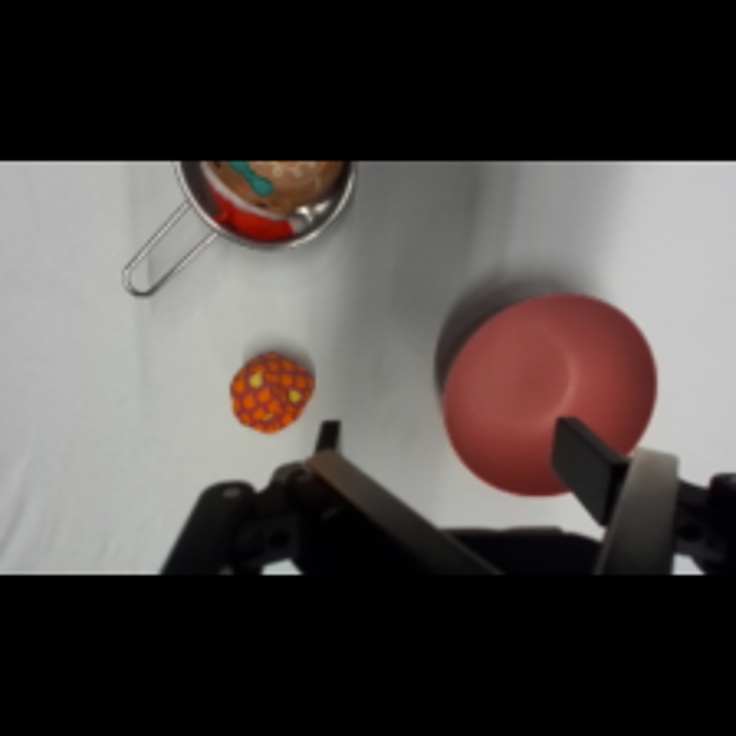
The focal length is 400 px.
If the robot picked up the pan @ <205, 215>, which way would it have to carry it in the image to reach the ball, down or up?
Down

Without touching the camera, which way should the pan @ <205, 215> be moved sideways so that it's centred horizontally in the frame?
Right

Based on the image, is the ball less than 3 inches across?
Yes

